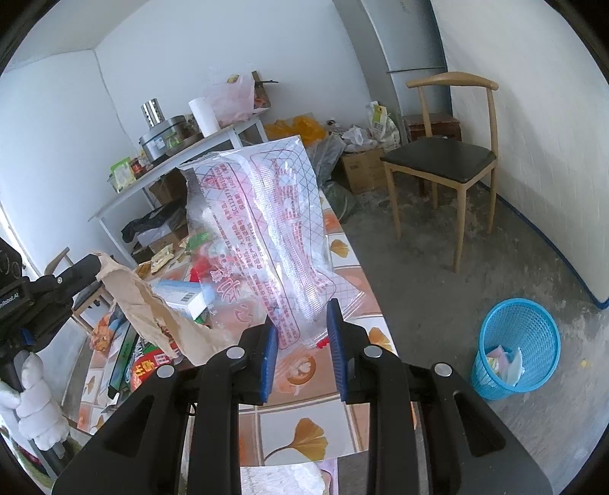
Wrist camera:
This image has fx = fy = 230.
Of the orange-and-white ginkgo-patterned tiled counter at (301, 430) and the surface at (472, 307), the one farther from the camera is the surface at (472, 307).
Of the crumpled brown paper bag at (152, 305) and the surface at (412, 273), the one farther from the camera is the surface at (412, 273).
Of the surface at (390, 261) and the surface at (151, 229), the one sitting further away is the surface at (151, 229).
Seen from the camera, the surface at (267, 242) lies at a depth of 3.8 inches.
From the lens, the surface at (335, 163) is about 54.9 inches away.
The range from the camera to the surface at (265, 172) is 3.9 inches.
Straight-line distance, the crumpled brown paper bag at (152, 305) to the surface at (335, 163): 56.1 inches.
